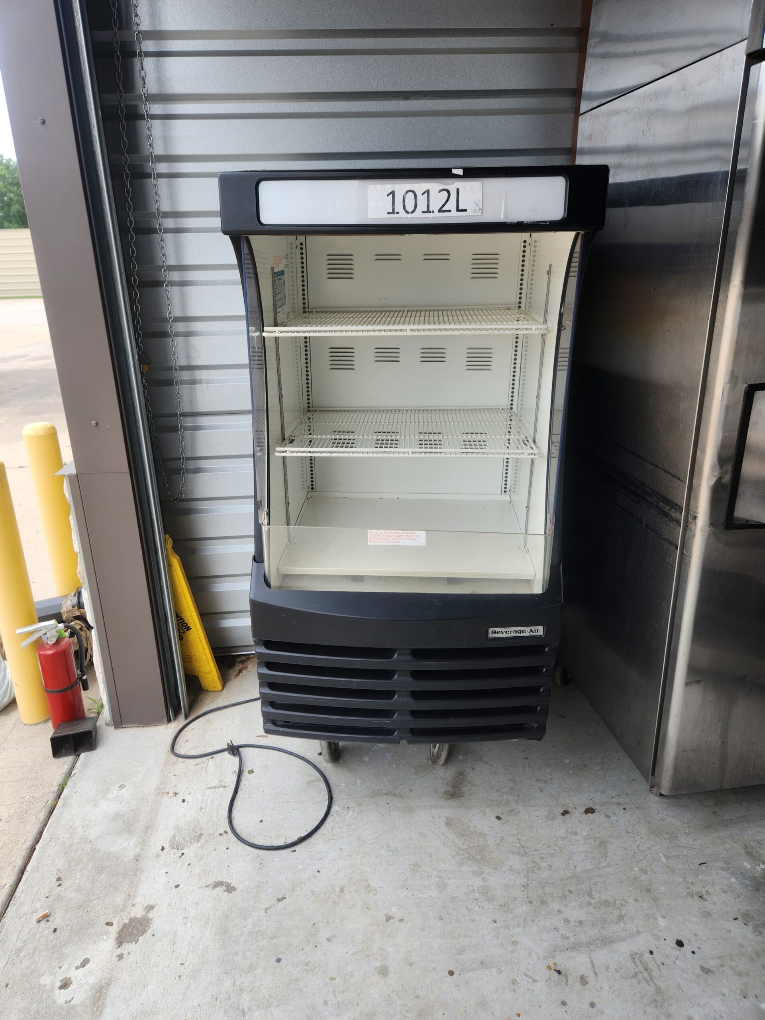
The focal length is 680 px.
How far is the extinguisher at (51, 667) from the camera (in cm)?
213.9
